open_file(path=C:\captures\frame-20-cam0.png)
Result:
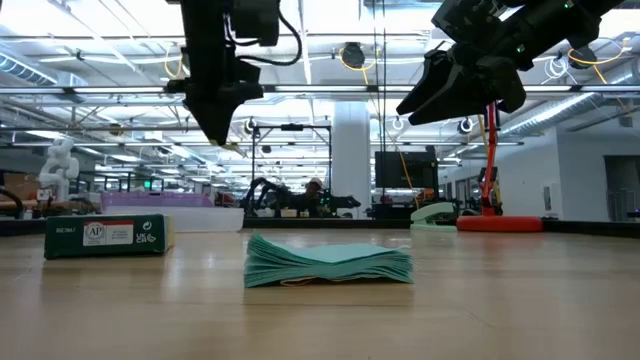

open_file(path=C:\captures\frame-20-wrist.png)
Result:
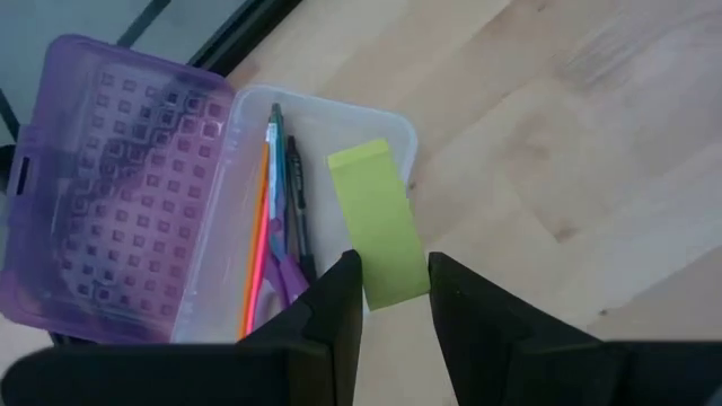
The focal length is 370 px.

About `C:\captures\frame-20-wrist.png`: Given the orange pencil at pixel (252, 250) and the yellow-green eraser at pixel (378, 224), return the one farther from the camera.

Checking the orange pencil at pixel (252, 250) against the yellow-green eraser at pixel (378, 224), the farther from the camera turns out to be the orange pencil.

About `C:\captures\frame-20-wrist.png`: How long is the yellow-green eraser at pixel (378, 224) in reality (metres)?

Measured end to end, the yellow-green eraser at pixel (378, 224) is approximately 0.048 m.

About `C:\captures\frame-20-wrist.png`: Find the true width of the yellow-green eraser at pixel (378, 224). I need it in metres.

The width of the yellow-green eraser at pixel (378, 224) is 0.019 m.

